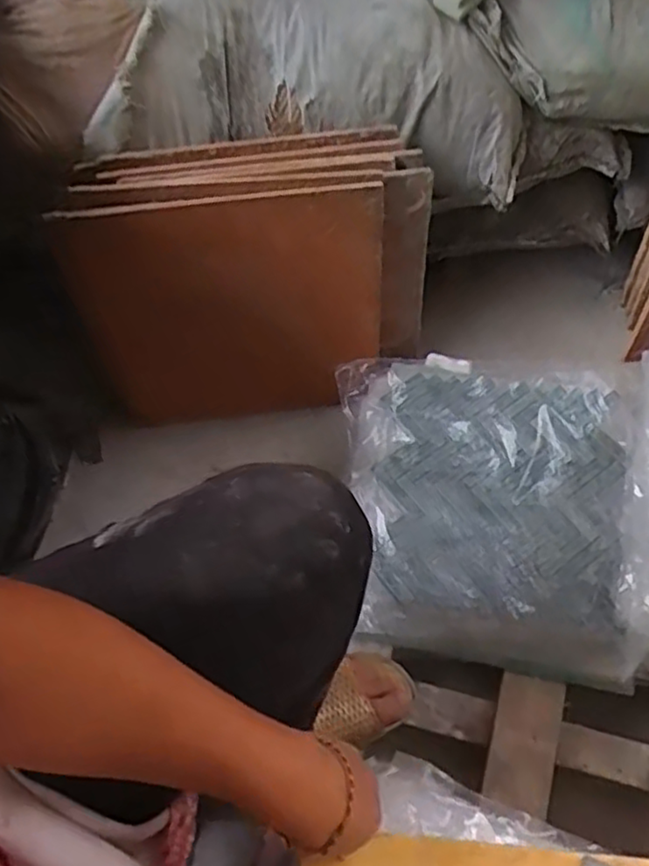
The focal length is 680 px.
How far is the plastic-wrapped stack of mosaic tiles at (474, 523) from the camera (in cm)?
76.0
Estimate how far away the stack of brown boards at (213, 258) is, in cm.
77.6
